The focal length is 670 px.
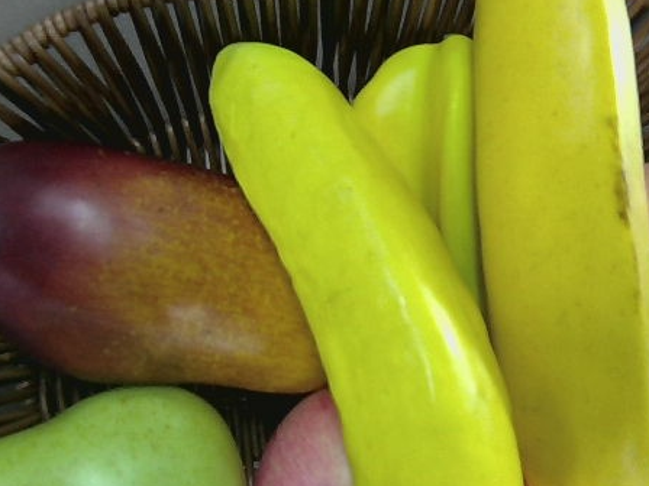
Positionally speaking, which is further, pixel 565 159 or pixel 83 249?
pixel 83 249

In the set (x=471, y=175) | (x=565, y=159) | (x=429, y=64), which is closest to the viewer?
(x=565, y=159)

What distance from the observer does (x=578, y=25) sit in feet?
0.494

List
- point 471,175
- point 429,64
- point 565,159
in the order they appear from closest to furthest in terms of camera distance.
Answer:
point 565,159, point 471,175, point 429,64

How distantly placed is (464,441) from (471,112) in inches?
3.30

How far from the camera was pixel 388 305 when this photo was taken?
0.476ft

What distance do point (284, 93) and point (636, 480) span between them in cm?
12.6

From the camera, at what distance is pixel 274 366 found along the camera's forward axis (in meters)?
0.185

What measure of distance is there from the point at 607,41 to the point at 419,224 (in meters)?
0.060

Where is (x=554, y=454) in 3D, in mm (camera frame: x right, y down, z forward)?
(54, 50, 161)

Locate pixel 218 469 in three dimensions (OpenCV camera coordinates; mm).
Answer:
(-28, 60, 179)

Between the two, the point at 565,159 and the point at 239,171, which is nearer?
the point at 565,159

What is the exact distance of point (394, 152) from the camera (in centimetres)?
18.7

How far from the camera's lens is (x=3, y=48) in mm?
186

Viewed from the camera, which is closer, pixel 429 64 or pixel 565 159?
pixel 565 159

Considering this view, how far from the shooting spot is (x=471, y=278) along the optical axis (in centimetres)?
16.8

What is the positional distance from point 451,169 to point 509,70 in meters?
0.029

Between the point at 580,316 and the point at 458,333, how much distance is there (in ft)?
0.094

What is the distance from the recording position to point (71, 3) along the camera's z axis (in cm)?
22.8

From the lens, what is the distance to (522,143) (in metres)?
0.153

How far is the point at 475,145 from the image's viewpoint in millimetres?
167

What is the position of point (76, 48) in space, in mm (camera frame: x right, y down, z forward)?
(-85, -67, 225)

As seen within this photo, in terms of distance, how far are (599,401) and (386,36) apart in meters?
0.127
